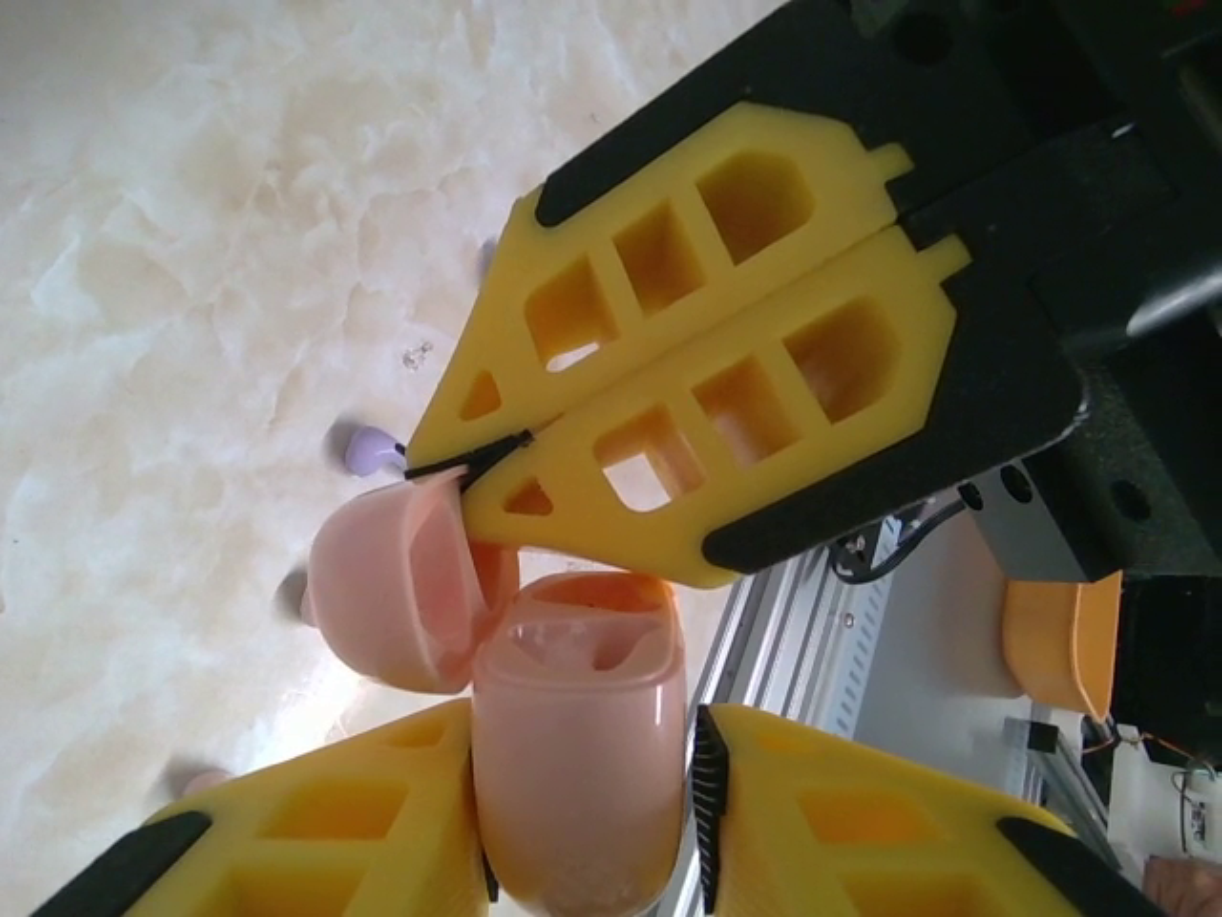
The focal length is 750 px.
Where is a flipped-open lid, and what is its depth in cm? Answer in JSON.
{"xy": [392, 581], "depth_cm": 7.6}
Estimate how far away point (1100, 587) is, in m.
0.744
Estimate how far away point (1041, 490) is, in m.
0.108
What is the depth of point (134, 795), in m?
0.197
